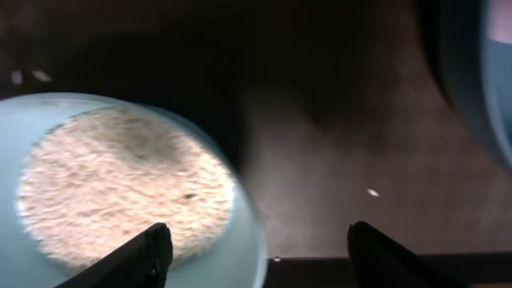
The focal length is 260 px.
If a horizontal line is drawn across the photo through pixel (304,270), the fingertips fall above it.
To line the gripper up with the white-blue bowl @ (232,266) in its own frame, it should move 1.1 centimeters left and 3.0 centimeters down.
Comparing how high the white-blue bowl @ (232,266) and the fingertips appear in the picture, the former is lower.
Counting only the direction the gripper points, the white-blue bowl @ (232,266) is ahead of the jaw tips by 1.1 centimeters.
